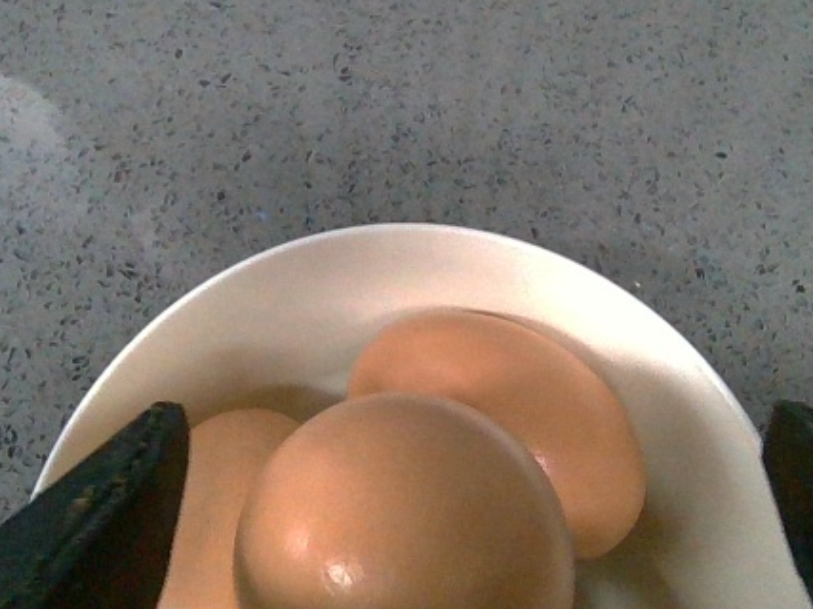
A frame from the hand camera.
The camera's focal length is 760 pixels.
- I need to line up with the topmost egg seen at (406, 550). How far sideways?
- Left 0.007 m
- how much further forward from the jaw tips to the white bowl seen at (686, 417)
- 0.019 m
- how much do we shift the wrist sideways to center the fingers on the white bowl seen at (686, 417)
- Right 0.039 m
